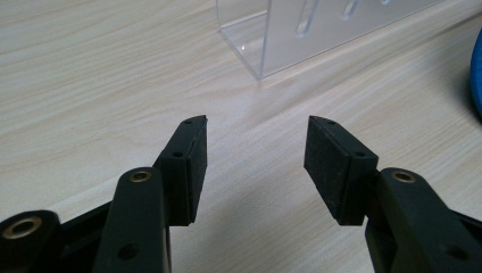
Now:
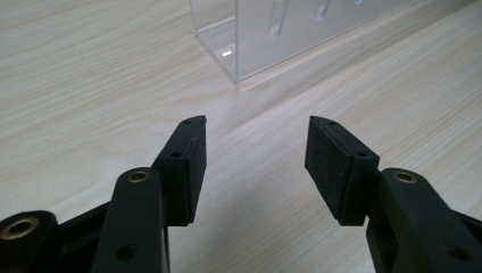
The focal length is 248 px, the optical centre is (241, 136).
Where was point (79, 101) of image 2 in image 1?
[103, 91]
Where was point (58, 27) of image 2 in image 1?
[83, 18]
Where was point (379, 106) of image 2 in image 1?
[402, 108]
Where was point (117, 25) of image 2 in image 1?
[141, 18]
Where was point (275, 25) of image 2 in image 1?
[304, 22]
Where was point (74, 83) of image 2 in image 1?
[99, 73]
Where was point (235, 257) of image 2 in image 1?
[259, 251]
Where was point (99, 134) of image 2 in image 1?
[124, 125]
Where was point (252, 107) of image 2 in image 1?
[276, 104]
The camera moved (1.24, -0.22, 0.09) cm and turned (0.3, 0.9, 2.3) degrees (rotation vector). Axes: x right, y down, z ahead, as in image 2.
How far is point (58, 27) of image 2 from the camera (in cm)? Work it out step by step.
Same point in image 1: (83, 18)
Lens distortion: small
With the camera's turn undone = (83, 18) rotated by (-0.3, -0.9, -2.3) degrees = (73, 25)
Shift in x = 73 − 58 = 15 px
Pixels from centre = 73 − 241 = -168 px
Depth = (focal length × move right − pixels from centre × move ahead) / shift = (248 × 1.24 − (-168) × 0.09) / 15 = (307.52 − (-15.12)) / 15 = 322.64 / 15 = 21.5 cm
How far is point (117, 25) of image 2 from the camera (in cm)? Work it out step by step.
Same point in image 1: (141, 18)
Lens distortion: small
With the camera's turn undone = (141, 18) rotated by (-0.3, -0.9, -2.3) degrees = (132, 23)
Shift in x = 132 − 117 = 15 px
Pixels from centre = 132 − 241 = -109 px
Depth = (focal length × move right − pixels from centre × move ahead) / shift = (248 × 1.24 − (-109) × 0.09) / 15 = (307.52 − (-9.81)) / 15 = 317.33 / 15 = 21.2 cm
